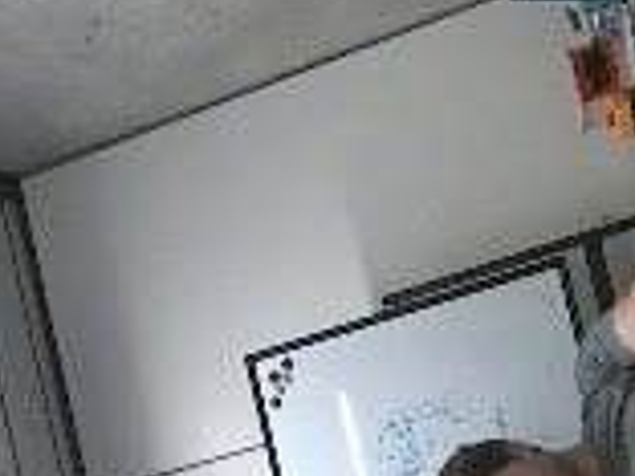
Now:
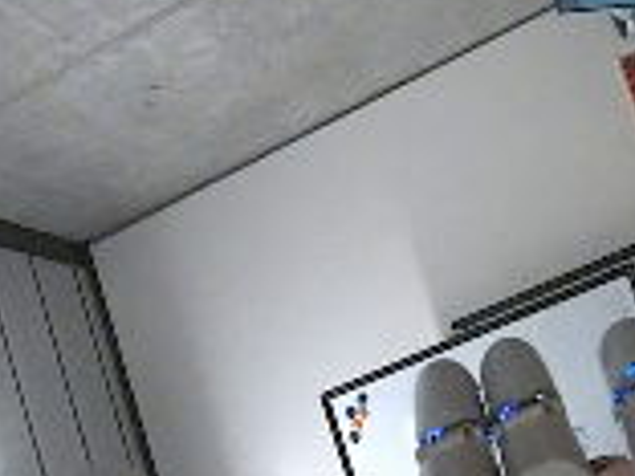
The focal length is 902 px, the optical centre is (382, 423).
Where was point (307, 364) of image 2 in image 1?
[236, 324]
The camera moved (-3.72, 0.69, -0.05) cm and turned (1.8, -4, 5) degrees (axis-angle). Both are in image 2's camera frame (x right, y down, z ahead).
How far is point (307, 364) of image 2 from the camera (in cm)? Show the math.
Match in image 1: (236, 324)
Lens distortion: small, but non-square pixels can throw off triangulation
Estimated depth ≈ 263.0 cm
